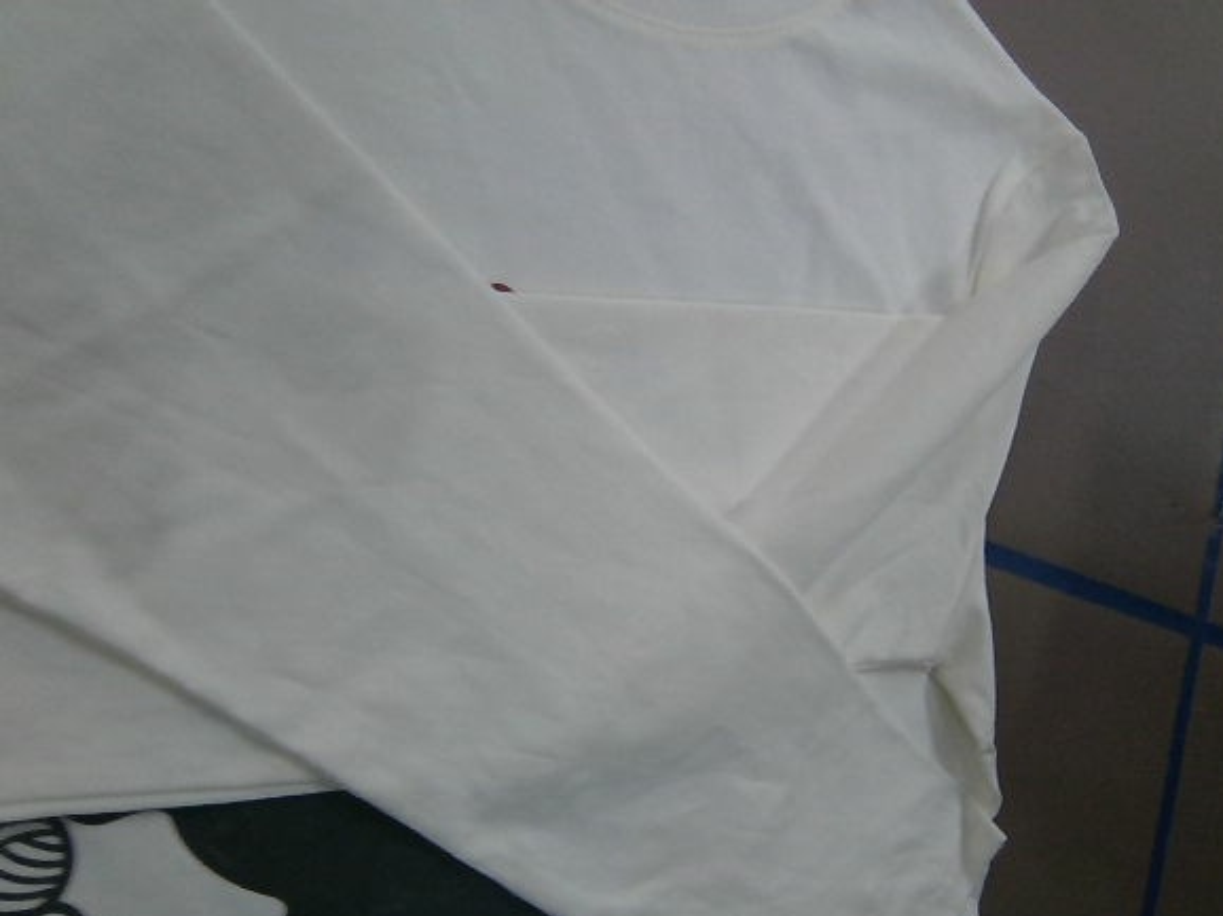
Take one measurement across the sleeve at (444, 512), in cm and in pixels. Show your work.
Physical size ≈ 13.7 cm
Opposite edges: (240, 723), (575, 378)
Apparent size = √((575 - 240)² + (723 - 378)²) = 481 px
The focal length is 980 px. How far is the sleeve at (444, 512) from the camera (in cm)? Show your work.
Distance = focal length × physical size / apparent size = 980 × 13.7 / 481 = 27.9 cm
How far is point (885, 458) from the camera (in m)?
0.372
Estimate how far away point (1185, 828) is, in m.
0.467
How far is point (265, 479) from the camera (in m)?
0.265
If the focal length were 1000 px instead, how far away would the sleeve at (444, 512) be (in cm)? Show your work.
Distance = focal length × physical size / apparent size = 1000 × 13.7 / 481 = 28.5 cm
